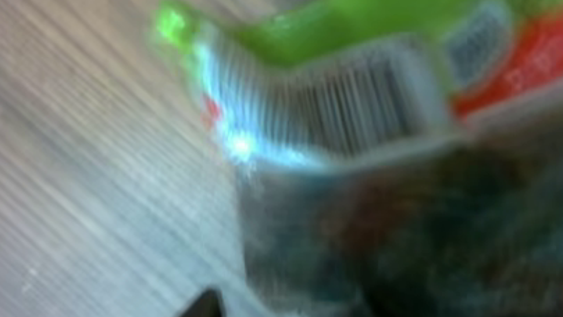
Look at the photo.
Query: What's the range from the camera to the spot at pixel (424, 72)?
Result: Maybe 0.084m.
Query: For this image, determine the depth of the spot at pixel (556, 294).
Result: Roughly 0.094m from the viewpoint.
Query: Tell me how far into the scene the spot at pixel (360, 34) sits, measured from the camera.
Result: Depth: 0.086m.
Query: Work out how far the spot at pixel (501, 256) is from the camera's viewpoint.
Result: That's 0.093m.
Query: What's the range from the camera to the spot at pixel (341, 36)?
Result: 0.087m or so.
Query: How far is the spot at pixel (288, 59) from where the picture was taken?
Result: Close to 0.089m.
